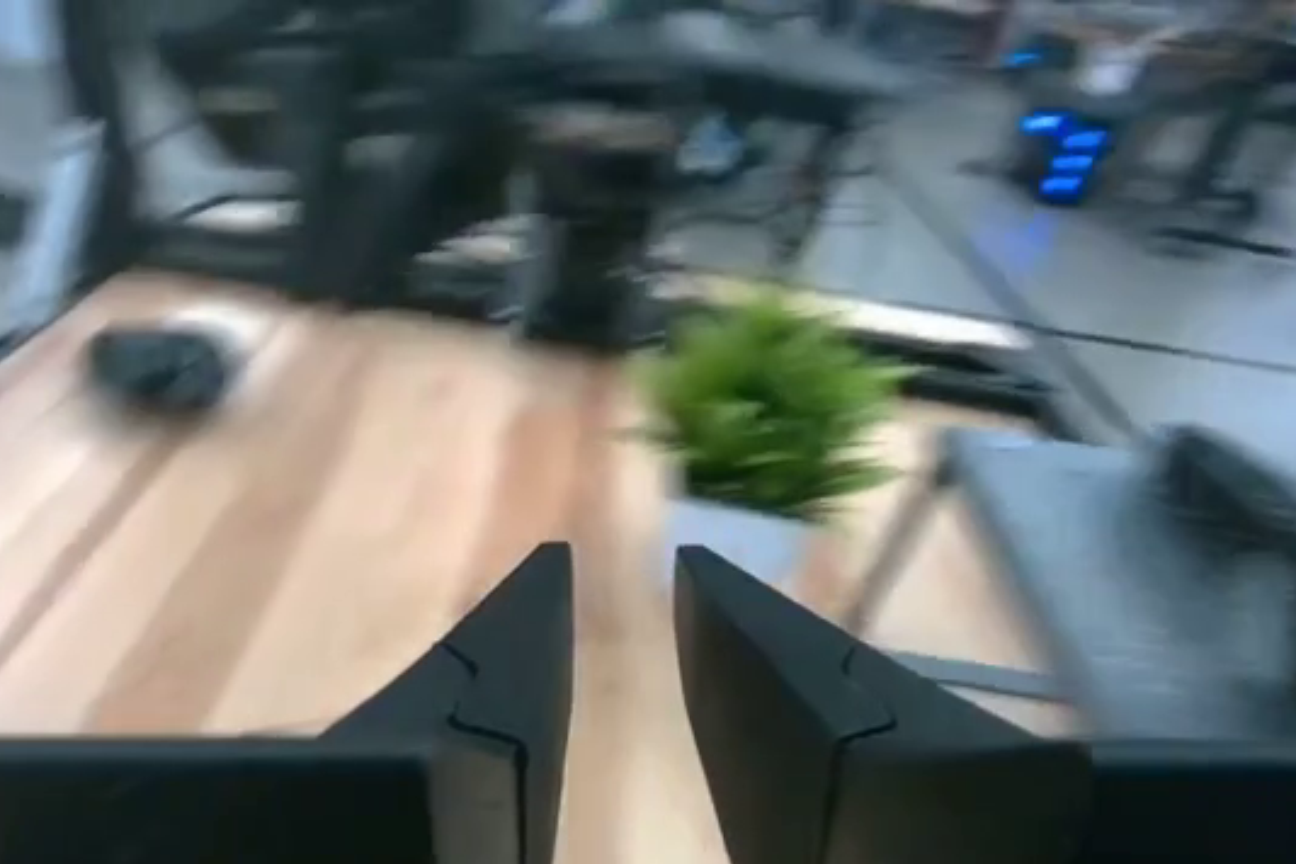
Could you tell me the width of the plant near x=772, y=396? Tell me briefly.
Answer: For the plant near x=772, y=396, the width is 10.7 cm.
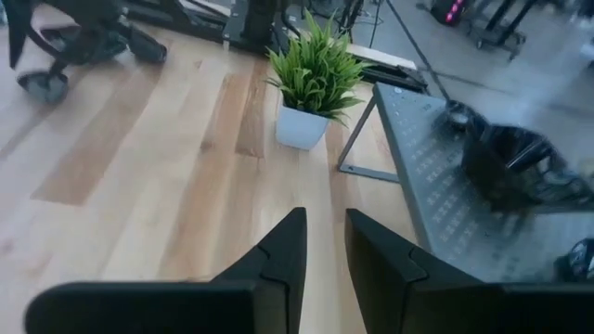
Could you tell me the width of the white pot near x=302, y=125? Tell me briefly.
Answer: For the white pot near x=302, y=125, the width is 6.3 cm.
